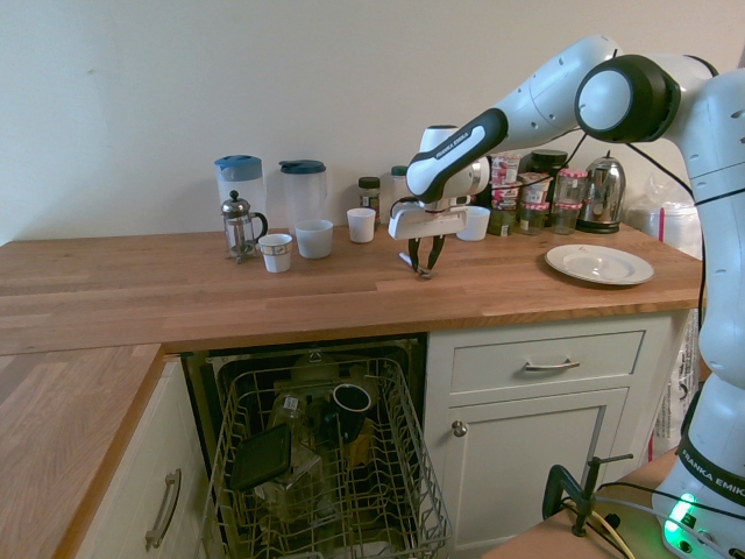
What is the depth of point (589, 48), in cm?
64.1
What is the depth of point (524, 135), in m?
0.751
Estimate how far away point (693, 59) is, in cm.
58.7
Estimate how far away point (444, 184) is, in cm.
87.7
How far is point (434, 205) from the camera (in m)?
1.035
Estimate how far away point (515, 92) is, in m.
0.752
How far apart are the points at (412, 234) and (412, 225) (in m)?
0.024
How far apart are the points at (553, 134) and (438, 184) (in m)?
0.217
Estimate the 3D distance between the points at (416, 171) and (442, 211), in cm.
19.9
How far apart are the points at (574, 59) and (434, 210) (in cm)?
45.3
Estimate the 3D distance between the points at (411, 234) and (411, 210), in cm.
6.1
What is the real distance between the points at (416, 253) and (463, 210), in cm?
15.1
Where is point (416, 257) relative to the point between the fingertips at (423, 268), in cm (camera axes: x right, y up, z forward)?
-2.1, 2.4, -3.9
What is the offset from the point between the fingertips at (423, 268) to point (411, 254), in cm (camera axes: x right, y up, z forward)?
-3.2, 3.3, -3.5
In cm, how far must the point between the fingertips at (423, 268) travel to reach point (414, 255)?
5.8
